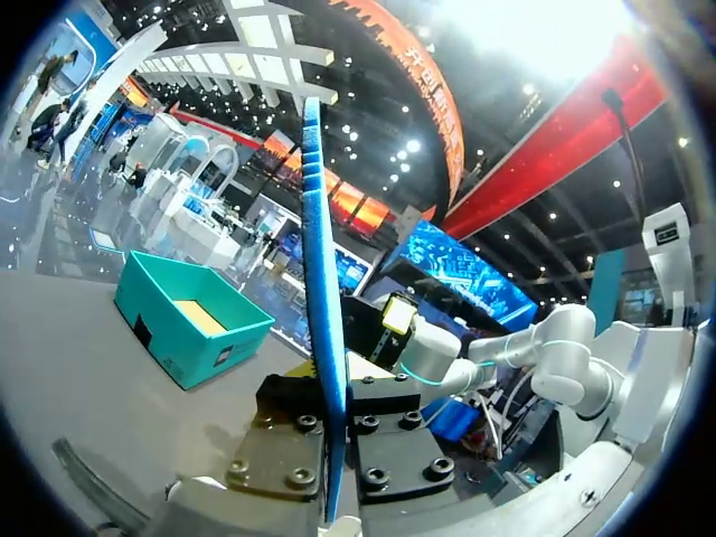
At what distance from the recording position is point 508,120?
2828mm

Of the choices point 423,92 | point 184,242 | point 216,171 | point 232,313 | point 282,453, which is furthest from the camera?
point 216,171

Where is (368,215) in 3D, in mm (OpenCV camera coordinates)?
(480, -1408, 6242)

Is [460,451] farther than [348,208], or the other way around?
[348,208]

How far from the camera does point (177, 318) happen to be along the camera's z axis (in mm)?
338

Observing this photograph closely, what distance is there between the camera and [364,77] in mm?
3558

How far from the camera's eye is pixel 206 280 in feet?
2.325

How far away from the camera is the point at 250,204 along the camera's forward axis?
5847 millimetres

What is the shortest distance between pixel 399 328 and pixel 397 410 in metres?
0.120

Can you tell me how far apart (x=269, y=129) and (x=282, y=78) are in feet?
7.029

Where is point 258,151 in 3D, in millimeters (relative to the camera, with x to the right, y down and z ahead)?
(-2663, -3381, 5933)

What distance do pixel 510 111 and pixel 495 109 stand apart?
0.298 m

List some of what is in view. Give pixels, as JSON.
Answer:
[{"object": "insole", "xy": [322, 279]}]

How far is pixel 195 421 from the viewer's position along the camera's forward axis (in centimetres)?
27.7

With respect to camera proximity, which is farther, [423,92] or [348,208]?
[348,208]

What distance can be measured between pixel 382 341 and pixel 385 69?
4.761 metres

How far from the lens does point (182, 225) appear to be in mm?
4182

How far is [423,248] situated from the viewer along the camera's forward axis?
2673mm
